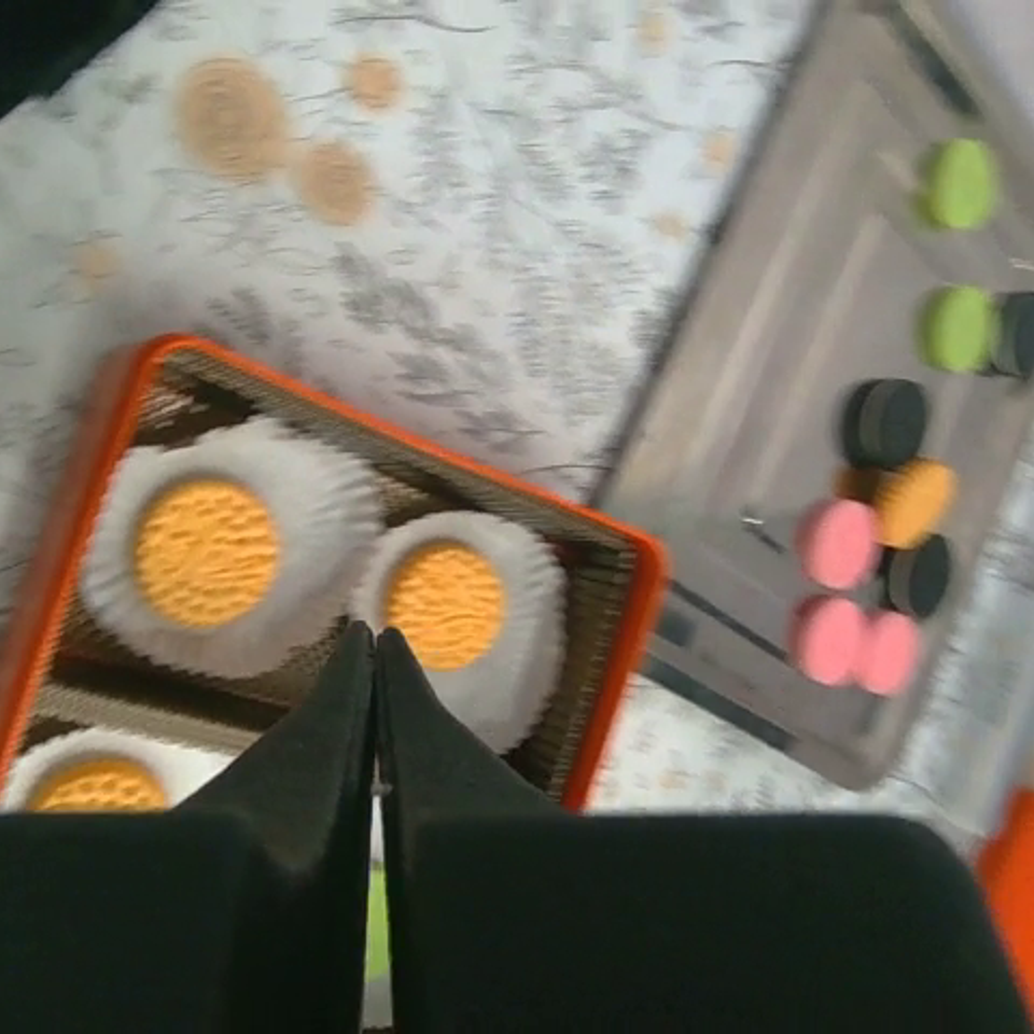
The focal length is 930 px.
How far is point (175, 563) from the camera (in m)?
0.295
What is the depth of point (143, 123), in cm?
29.0
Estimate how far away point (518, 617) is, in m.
0.365
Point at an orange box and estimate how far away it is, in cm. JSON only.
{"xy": [175, 388], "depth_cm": 28.8}
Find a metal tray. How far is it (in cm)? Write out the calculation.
Position in the image: (828, 263)
Opposite edges: (715, 710), (991, 78)
Span in pixels = sqrt((991 - 715)**2 + (710 - 78)**2) = 690 px
Real span ~ 34.8 cm
Depth = focal length * real span / span in pixels = 930 * 34.8 / 690 = 46.9 cm
